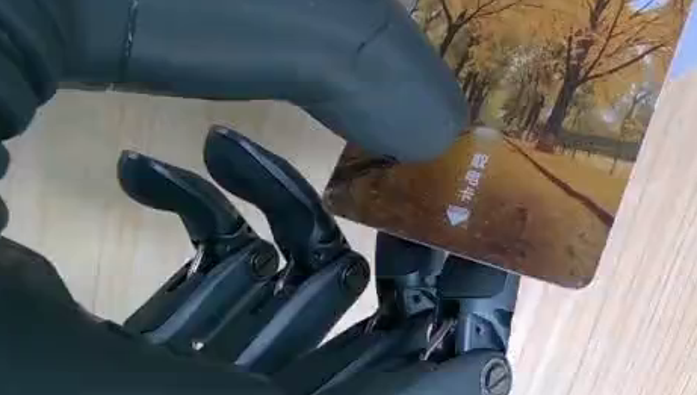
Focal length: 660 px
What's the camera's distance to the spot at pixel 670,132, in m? It's about 0.185 metres away.
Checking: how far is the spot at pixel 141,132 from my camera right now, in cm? About 18.4 centimetres.
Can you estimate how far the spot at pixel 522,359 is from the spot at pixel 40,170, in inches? I'd say 5.9 inches.
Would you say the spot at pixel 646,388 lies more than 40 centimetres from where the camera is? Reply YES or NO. NO
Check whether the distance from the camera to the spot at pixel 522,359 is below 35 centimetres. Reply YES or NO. YES
